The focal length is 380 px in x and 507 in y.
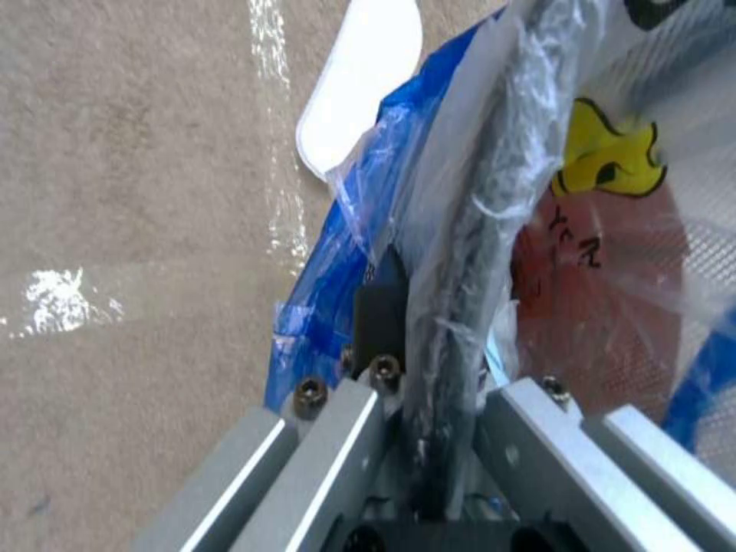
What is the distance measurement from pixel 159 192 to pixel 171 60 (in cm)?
11.1

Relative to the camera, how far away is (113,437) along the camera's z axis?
333mm

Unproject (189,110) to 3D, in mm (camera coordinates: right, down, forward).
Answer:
(-188, -131, 399)

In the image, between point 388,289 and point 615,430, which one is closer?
point 615,430

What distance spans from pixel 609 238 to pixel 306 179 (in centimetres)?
33.4

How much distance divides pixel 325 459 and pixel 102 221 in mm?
371

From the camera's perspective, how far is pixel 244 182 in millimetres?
414

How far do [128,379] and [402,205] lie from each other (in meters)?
0.32

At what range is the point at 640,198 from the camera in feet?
0.55

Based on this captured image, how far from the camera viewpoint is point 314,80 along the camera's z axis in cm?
47.2

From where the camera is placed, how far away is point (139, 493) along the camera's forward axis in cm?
33.8

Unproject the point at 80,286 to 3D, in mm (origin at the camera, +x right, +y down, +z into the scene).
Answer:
(-257, 8, 336)

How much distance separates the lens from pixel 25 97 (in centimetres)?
33.7

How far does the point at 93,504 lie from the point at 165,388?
0.289 feet

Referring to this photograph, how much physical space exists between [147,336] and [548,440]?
0.37 metres

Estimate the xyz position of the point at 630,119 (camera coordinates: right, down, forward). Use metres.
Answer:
(0.111, -0.049, 0.157)

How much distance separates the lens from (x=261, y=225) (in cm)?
41.7

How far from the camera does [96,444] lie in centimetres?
32.7

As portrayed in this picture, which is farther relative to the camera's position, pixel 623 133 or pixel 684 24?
pixel 623 133

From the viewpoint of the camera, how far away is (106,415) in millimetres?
332

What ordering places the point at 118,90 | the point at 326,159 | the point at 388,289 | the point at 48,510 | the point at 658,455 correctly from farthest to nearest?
the point at 326,159 > the point at 118,90 > the point at 48,510 > the point at 388,289 > the point at 658,455

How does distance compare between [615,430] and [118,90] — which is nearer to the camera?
[615,430]

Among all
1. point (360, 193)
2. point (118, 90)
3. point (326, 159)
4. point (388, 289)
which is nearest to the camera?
point (388, 289)
